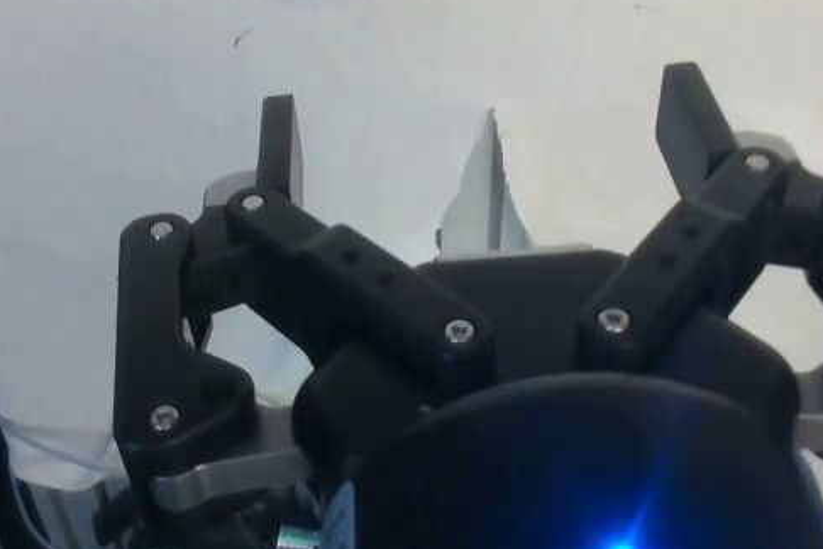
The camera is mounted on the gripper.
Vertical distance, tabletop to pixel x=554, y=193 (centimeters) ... 0.0
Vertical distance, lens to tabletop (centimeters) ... 53.6
